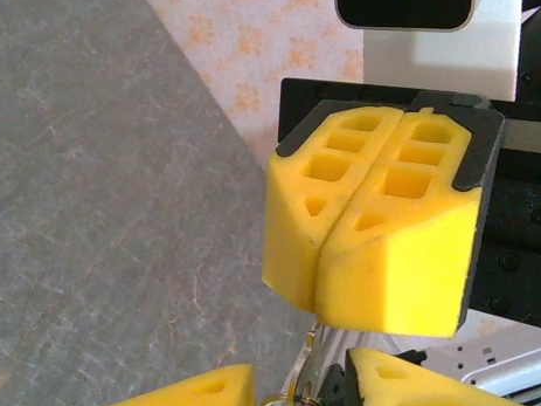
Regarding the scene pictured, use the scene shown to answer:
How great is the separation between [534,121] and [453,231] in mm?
74

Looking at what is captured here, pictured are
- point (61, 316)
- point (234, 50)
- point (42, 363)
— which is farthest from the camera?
point (234, 50)

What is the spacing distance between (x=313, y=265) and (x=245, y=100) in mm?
750

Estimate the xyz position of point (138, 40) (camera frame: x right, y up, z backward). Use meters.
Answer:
(-0.193, 0.238, -0.680)

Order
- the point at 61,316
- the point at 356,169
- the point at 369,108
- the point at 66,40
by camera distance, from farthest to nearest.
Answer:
1. the point at 66,40
2. the point at 61,316
3. the point at 369,108
4. the point at 356,169

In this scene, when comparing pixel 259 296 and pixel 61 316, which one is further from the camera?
pixel 259 296

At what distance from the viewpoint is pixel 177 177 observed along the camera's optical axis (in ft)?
1.88

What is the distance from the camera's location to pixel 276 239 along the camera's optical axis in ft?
0.33

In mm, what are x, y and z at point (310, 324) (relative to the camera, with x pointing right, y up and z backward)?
(55, -168, -634)

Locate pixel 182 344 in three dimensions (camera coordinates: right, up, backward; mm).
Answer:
(-82, -133, -436)

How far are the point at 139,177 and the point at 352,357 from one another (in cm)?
46.4

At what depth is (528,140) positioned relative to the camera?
13.8cm

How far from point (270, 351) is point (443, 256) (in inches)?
18.69

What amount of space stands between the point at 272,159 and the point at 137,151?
457mm

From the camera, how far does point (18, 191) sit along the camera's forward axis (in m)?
0.39

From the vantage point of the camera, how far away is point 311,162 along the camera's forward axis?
10.9 centimetres

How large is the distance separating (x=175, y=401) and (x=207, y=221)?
1.655 feet

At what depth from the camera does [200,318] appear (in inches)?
18.58

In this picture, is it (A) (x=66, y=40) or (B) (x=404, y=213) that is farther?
(A) (x=66, y=40)

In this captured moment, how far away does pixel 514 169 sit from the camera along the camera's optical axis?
14.1 cm

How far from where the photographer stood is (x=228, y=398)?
0.07m

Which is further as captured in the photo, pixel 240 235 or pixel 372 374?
pixel 240 235

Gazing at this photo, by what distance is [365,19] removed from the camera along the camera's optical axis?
14.3 cm
